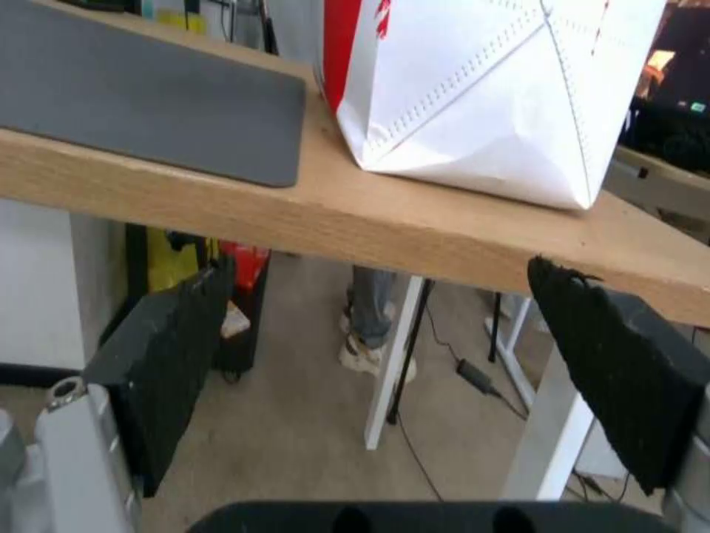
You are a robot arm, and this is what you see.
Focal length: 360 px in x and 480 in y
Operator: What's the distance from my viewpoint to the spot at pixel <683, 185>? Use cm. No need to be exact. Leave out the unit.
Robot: 96
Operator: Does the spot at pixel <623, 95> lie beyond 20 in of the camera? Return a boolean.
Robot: False
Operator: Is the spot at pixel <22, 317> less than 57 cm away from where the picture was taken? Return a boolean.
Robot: False
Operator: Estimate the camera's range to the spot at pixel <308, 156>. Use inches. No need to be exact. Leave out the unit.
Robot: 9
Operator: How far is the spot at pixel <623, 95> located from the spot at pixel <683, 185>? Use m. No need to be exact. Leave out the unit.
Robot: 0.99
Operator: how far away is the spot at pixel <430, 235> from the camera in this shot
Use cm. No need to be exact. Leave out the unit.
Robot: 19
